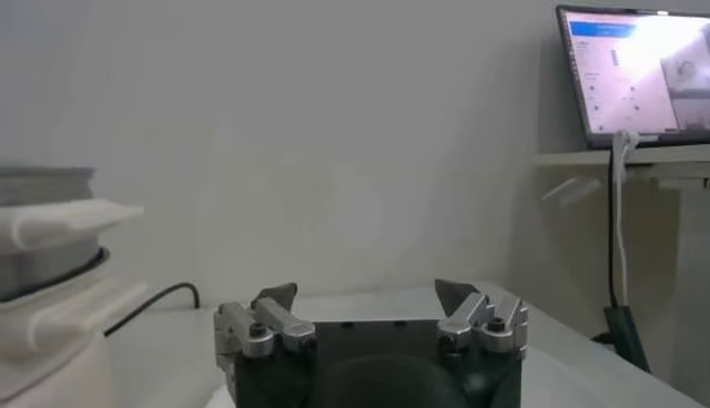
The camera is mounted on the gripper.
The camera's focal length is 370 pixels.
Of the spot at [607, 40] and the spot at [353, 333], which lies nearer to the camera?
the spot at [353, 333]
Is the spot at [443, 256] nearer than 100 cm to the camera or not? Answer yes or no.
yes
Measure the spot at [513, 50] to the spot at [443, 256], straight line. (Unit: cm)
38.0 cm
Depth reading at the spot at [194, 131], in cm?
55.9 cm
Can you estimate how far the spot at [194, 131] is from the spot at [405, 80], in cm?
34.6 cm
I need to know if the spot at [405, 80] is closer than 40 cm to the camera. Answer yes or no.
no
